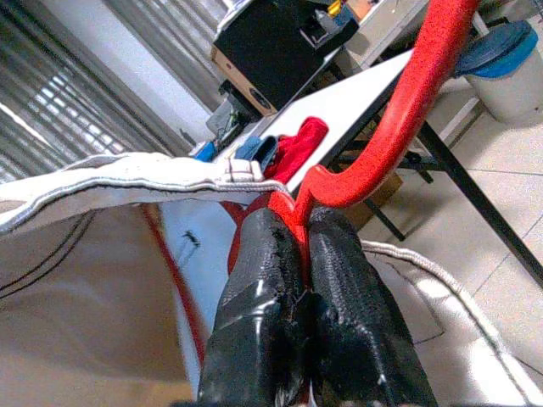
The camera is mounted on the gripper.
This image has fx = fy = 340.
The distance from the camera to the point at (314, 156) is 0.622m.
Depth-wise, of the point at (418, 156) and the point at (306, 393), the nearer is the point at (306, 393).
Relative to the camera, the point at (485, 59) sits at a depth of 1.108m.
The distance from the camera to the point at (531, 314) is 0.833m.
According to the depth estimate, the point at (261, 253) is 0.067m from the camera.
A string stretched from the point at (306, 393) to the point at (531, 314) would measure 1.033m.
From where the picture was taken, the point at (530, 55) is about 1.086m away.
